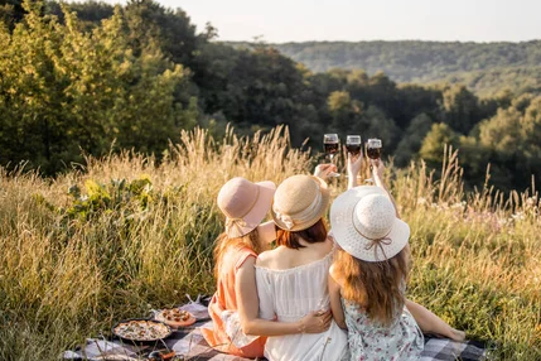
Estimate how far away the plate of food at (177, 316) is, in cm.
375.2
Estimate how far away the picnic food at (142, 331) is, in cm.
347.9
